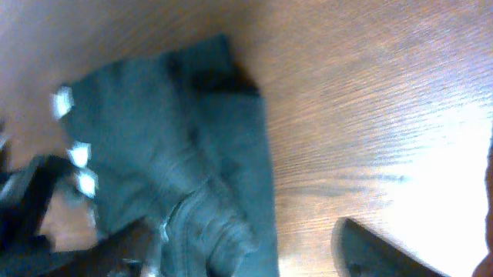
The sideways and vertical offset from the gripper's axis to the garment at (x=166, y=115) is 6.5 cm to the left and 0.2 cm up.
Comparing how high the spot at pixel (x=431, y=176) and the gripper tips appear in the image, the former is higher.
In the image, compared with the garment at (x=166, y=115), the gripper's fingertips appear lower.
